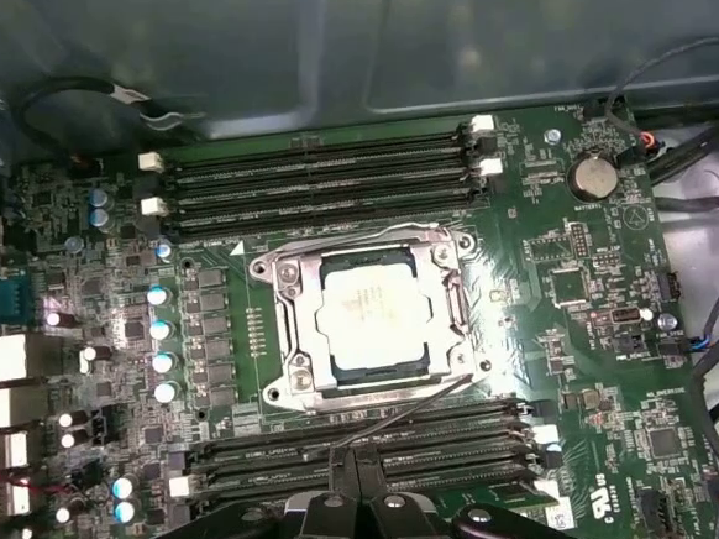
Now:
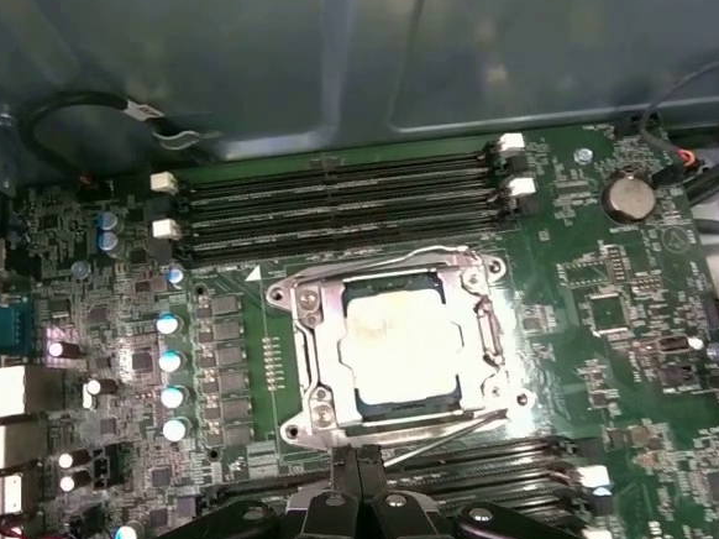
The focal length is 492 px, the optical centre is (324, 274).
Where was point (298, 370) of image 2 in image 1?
[279, 338]
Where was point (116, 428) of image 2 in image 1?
[111, 391]
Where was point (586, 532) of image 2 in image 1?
[537, 483]
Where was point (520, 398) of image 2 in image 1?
[484, 364]
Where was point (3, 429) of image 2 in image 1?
[7, 392]
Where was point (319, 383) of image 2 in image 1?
[298, 350]
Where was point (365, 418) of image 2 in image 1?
[339, 382]
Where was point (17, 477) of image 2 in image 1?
[22, 435]
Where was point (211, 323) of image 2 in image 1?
[198, 294]
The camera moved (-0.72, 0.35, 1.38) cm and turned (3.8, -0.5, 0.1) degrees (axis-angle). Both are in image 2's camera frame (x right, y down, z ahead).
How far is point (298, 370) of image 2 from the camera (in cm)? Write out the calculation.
In image 1: (279, 338)
Lens distortion: small
Without the rotation = (279, 338) rotated by (-3.8, 0.5, -0.1) degrees = (283, 372)
Shift in x = 283 − 298 = -15 px
Pixels from centre = 283 − 324 = -41 px
Depth = (focal length × move right − pixels from centre × move ahead) ÷ shift = (492 × (-0.72) − (-41) × 1.38) ÷ (-15) = (-354.24 − (-56.58)) ÷ (-15) = -297.66 ÷ (-15) = 19.8 cm
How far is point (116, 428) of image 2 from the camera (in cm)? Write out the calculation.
In image 1: (111, 391)
Lens distortion: small
Without the rotation = (111, 391) rotated by (-3.8, 0.5, -0.1) degrees = (112, 426)
Shift in x = 112 − 116 = -4 px, too small to triangulate
Estimated depth ≈ 19.4 cm
